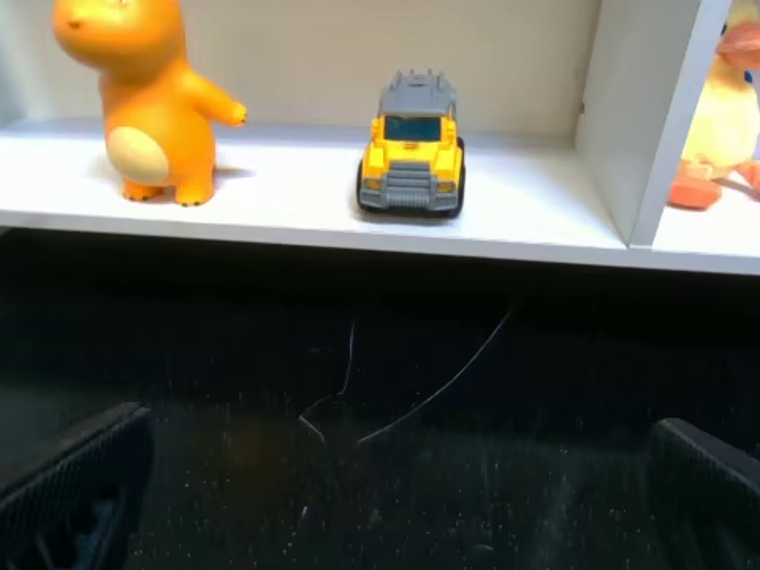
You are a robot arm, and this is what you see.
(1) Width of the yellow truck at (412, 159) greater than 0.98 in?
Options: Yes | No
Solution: Yes
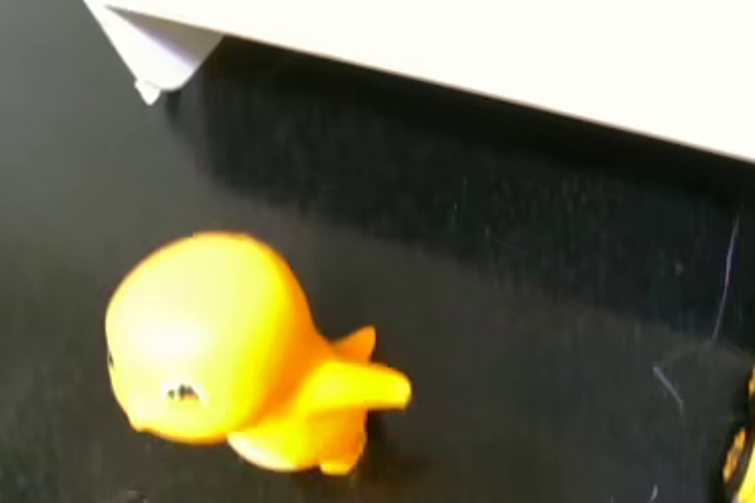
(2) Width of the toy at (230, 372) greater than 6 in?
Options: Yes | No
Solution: No
